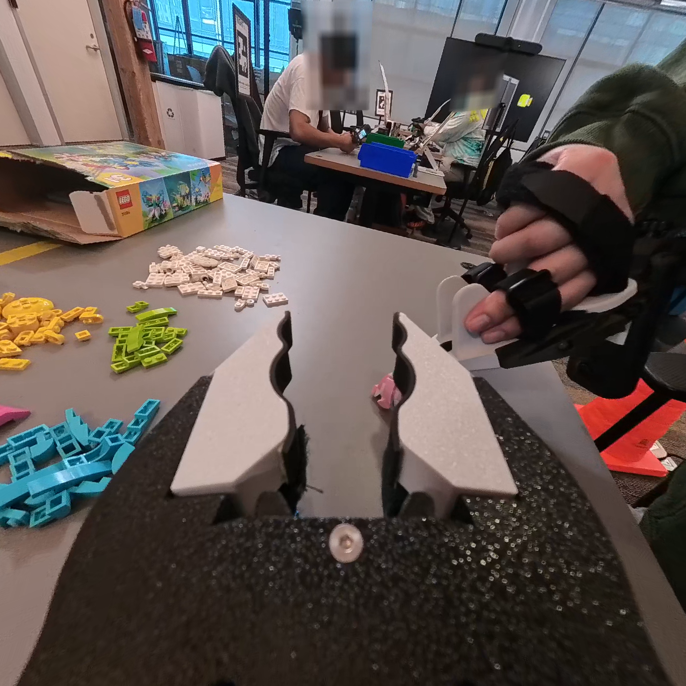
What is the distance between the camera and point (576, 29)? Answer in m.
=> 4.12 meters
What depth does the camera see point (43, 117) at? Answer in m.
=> 2.96 meters
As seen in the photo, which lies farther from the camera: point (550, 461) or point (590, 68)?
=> point (590, 68)
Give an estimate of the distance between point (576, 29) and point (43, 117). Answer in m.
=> 6.88 meters
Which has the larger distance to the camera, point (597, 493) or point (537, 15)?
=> point (537, 15)
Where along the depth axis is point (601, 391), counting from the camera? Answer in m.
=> 0.23 meters
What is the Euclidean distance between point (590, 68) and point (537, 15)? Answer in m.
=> 1.09 meters
